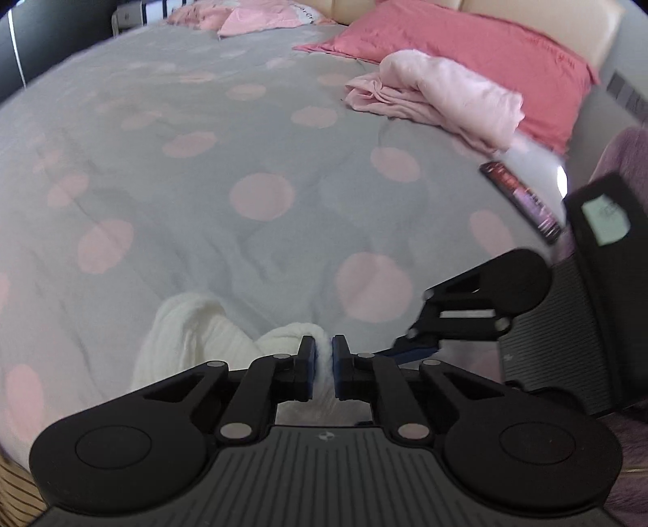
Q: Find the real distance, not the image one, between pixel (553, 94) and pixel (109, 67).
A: 120.3 cm
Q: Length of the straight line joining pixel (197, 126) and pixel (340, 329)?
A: 35.4 cm
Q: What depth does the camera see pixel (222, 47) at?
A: 61.7 cm
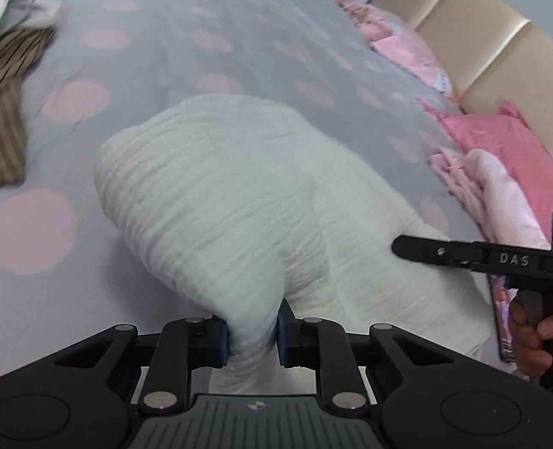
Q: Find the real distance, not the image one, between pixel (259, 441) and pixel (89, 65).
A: 40.0 cm
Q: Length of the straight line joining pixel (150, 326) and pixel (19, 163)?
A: 16.9 cm
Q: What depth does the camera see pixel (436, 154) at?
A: 56.9 cm
